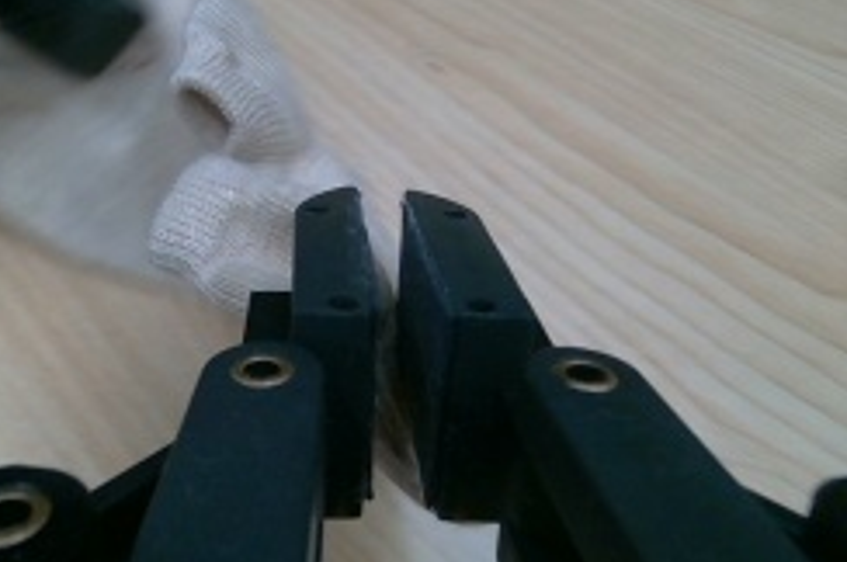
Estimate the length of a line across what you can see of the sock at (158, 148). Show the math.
Physical span ≈ 7.9 cm
Opposite edges: (21, 230), (289, 70)
Span in pixels = √((289 - 21)² + (230 - 70)²) = 312 px
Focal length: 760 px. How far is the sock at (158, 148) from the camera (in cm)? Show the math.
Depth = focal length × physical span / span in pixels = 760 × 7.9 / 312 = 19.2 cm
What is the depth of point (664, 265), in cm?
19.4
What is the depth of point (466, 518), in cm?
8.3
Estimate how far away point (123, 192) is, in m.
0.180
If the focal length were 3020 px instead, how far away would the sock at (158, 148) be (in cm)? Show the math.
Depth = focal length × physical span / span in pixels = 3020 × 7.9 / 312 = 76.5 cm
